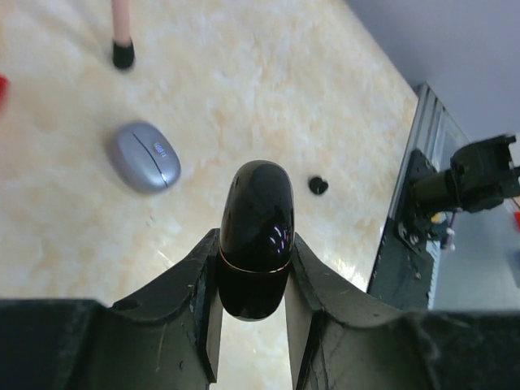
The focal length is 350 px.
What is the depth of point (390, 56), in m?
0.742
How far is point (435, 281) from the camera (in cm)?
53.8
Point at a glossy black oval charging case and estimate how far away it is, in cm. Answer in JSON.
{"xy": [257, 219], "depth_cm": 11.2}
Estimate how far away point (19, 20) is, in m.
0.283
